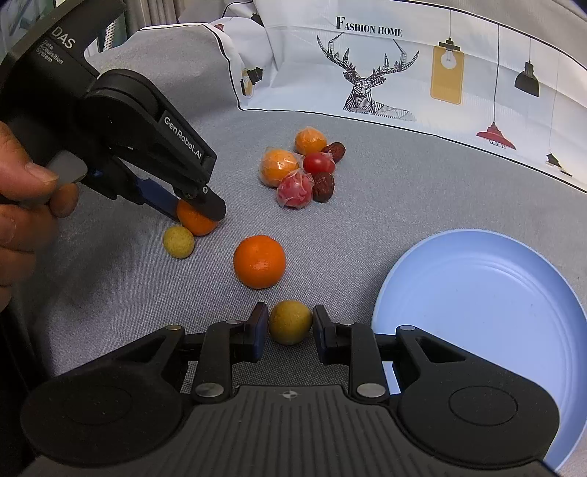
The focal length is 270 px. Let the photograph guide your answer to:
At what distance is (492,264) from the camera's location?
183mm

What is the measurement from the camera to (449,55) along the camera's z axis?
343 millimetres

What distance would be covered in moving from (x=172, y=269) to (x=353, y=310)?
0.484ft

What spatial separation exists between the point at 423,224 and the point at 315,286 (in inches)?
4.74

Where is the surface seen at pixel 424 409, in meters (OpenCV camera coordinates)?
(0.030, 0.037, 0.048)

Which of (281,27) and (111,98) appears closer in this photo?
(111,98)

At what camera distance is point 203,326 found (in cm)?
17.8

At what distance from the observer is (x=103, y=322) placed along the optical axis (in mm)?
180

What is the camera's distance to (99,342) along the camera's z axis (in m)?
0.168

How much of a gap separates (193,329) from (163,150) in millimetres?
119

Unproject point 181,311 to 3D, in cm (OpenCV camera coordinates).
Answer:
(-8.1, 4.8, 18.7)

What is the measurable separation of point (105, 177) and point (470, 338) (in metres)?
0.285

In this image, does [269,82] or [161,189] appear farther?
[269,82]

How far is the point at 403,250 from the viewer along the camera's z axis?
8.41 inches

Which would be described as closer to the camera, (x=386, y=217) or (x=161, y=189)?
(x=161, y=189)

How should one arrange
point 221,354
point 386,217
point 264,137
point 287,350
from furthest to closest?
point 264,137, point 386,217, point 287,350, point 221,354

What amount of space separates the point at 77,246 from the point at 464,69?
2.123 ft

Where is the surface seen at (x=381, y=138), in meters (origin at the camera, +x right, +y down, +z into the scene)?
(0.124, -0.147, 0.342)

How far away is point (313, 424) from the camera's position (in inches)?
1.89

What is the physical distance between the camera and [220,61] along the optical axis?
350mm

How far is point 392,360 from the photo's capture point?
0.088m

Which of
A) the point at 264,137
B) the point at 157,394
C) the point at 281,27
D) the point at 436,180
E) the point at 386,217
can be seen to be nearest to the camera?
the point at 157,394

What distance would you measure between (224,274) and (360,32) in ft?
1.623
